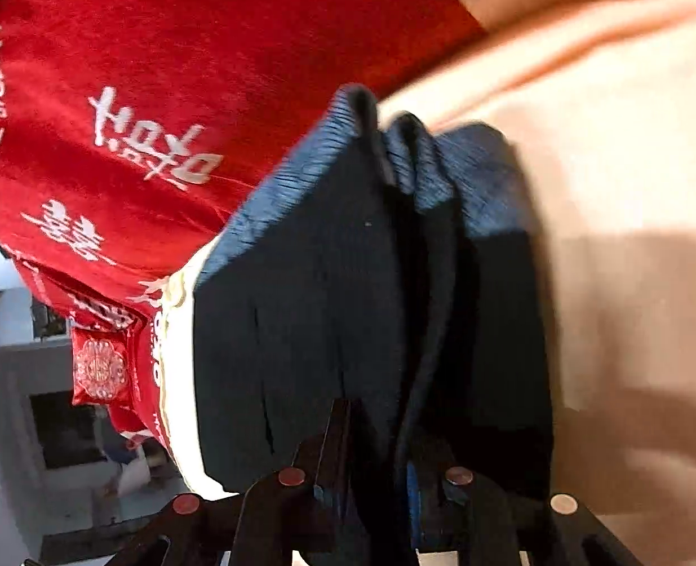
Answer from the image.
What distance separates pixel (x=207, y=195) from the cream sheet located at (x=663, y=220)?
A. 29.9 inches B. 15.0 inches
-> B
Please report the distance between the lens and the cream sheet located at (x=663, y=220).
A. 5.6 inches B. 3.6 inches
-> B
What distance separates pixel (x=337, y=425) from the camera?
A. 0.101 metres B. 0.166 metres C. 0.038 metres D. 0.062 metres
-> A
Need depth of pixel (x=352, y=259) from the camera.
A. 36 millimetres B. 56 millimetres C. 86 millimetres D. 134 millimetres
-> D
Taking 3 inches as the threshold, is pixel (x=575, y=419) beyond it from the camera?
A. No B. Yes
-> B
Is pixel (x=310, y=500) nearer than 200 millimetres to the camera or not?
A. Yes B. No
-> A
